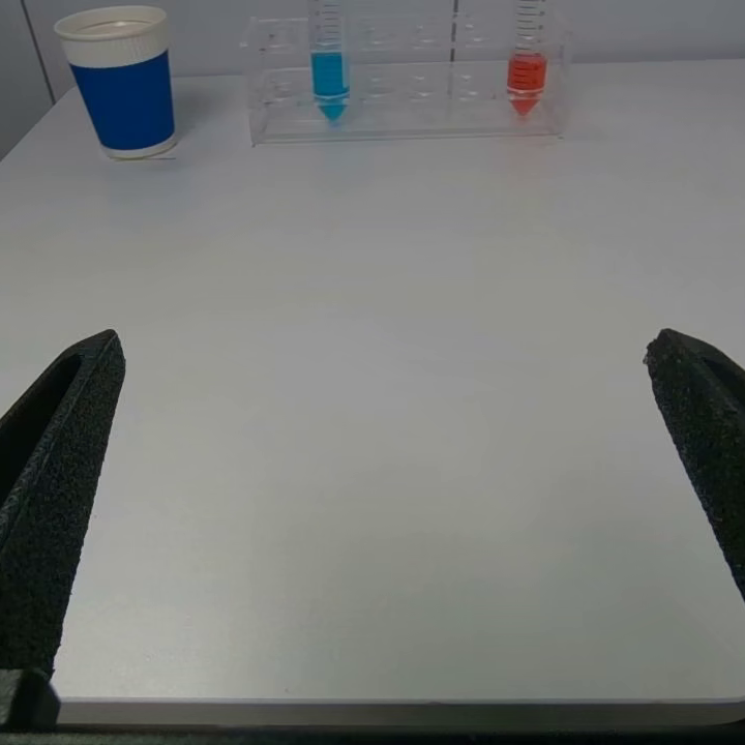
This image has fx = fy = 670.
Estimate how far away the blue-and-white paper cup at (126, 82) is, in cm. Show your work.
Actual span ≈ 6.4 cm
Opposite edges: (79, 86), (170, 79)
Apparent span = sqrt((170 - 79)^2 + (86 - 79)^2) = 91 px
Depth = focal length * actual span / apparent span = 670 * 6.4 / 91 = 47.1 cm
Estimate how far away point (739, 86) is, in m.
0.580
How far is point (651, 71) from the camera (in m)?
0.619
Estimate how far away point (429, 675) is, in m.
0.207
